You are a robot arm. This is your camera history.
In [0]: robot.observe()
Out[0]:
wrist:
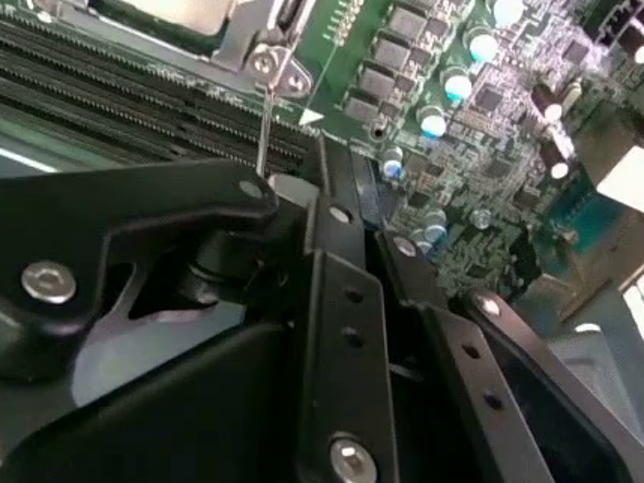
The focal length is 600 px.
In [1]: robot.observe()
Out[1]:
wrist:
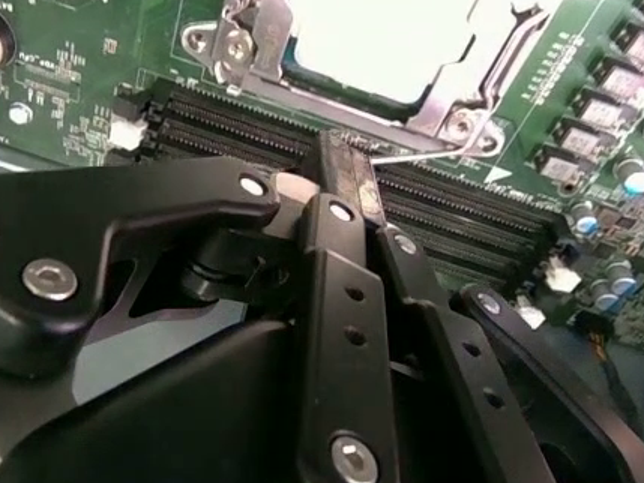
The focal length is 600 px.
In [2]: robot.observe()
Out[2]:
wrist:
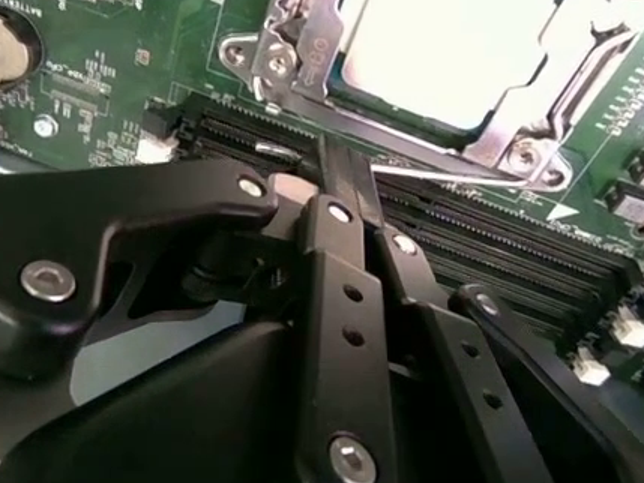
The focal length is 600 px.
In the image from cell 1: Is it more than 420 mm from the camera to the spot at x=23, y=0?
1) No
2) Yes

1)

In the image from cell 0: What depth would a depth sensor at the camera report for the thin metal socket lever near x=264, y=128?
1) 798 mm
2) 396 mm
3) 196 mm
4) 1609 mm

3)

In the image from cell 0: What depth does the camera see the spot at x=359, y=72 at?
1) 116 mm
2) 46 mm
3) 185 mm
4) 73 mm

3)

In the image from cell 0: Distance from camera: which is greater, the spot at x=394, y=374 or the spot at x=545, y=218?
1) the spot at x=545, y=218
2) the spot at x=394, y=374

1)

